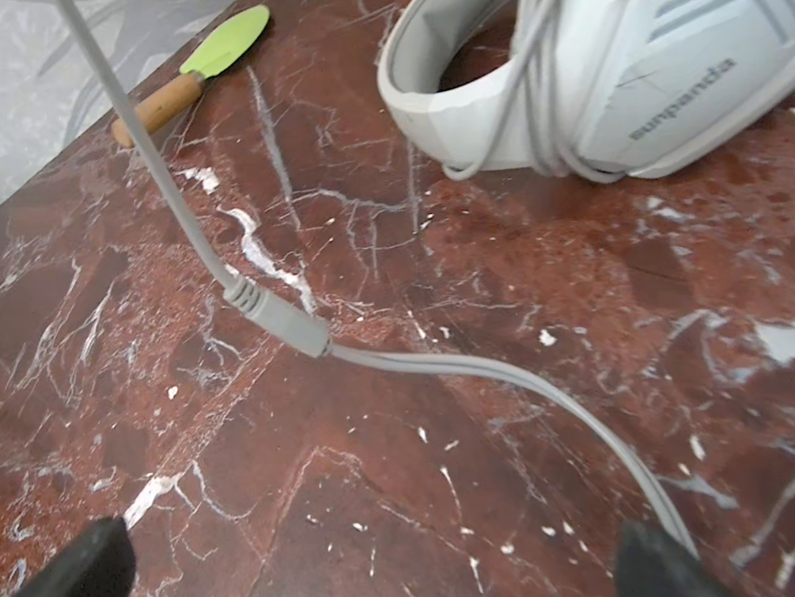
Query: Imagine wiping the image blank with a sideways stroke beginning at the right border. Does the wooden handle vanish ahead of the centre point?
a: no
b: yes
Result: a
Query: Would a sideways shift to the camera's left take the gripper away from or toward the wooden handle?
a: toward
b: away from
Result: a
